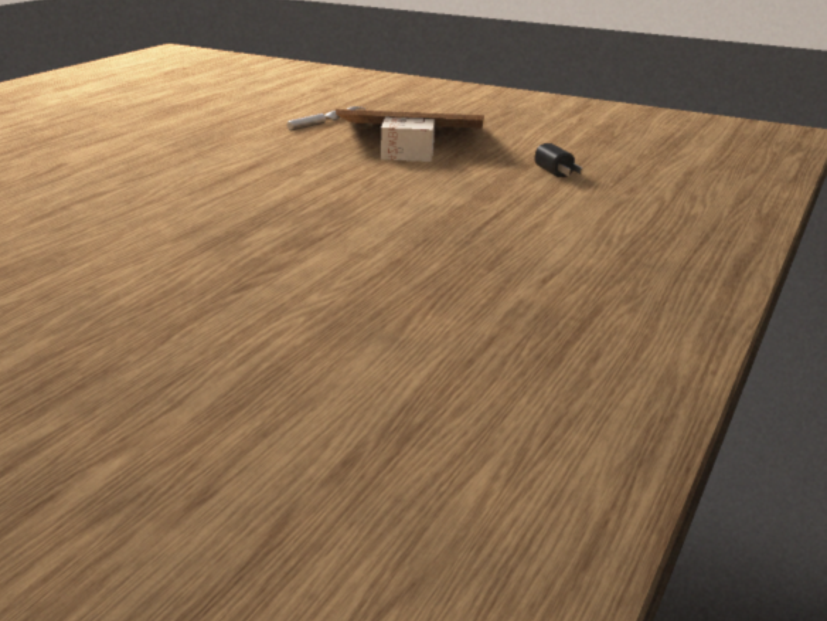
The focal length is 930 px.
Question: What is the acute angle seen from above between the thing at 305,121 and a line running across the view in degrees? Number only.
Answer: 47

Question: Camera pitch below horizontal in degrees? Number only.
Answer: 26

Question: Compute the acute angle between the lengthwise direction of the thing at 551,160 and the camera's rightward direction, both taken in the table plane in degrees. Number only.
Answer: 68

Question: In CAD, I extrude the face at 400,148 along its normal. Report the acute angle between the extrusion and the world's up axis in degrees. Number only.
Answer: 90

